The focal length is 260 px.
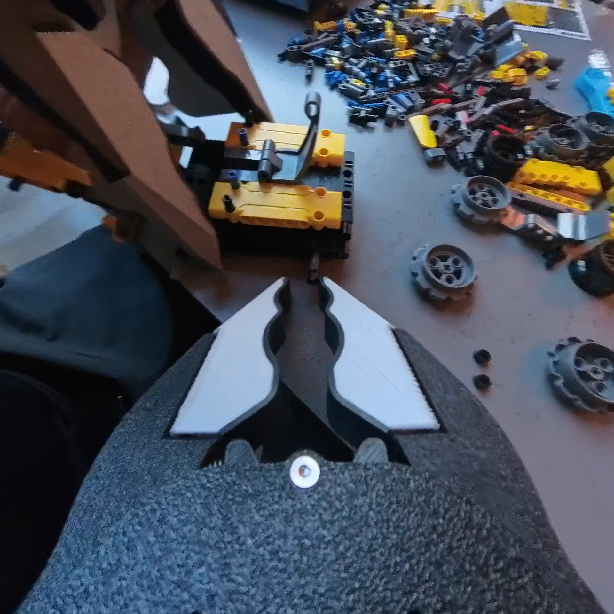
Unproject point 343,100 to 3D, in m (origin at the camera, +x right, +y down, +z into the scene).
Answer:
(0.032, -0.185, 0.230)

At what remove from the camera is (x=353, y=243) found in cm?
17.4

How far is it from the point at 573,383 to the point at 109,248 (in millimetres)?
378

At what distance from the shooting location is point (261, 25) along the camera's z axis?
0.272m

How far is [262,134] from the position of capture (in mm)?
159

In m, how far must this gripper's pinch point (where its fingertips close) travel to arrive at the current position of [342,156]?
0.080

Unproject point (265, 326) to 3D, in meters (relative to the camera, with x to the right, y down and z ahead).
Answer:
(-0.016, 0.007, 0.098)

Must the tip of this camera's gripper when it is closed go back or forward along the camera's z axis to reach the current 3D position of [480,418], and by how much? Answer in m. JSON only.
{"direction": "back", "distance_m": 0.087}

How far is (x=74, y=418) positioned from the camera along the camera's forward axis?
176 millimetres

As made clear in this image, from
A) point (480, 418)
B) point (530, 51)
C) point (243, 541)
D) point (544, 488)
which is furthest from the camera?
point (530, 51)

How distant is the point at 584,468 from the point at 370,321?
13.5 cm

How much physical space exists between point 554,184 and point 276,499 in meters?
0.263

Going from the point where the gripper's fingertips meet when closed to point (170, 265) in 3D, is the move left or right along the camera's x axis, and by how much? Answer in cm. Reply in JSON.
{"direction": "left", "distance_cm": 8.5}

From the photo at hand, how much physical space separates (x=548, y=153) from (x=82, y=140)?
0.295 metres

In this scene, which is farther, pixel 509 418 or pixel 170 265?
pixel 170 265

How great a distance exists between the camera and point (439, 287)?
149 millimetres

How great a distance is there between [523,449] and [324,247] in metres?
0.148

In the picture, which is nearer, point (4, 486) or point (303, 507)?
point (303, 507)

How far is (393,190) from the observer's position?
19.2cm

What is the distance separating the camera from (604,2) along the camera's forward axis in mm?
308

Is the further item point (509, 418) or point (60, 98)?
point (509, 418)

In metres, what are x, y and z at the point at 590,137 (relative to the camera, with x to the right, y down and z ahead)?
(0.225, -0.134, 0.204)

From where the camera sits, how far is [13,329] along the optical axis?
0.222 m

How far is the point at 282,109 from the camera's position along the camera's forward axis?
0.732 ft

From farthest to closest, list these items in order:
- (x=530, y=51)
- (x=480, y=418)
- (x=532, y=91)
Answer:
(x=530, y=51) > (x=532, y=91) > (x=480, y=418)

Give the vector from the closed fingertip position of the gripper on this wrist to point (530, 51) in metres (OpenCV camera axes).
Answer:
(0.231, -0.250, 0.113)

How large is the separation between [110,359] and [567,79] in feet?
1.641
